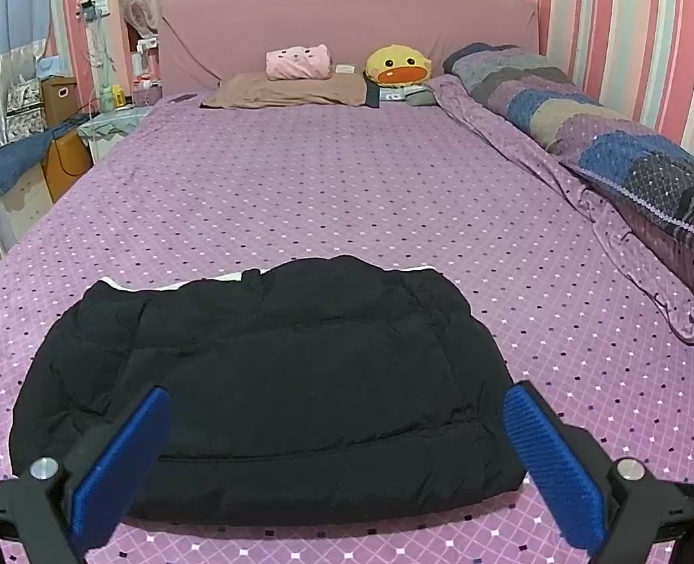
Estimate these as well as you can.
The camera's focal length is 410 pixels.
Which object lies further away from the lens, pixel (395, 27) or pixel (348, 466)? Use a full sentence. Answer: Of pixel (395, 27) and pixel (348, 466), the one farther from the camera is pixel (395, 27).
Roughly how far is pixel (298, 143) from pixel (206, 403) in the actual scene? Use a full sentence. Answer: In the real scene, pixel (298, 143) and pixel (206, 403) are separated by 92.5 cm, point to point.
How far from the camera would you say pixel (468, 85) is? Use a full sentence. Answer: The estimated depth of pixel (468, 85) from the camera is 141.1 cm.
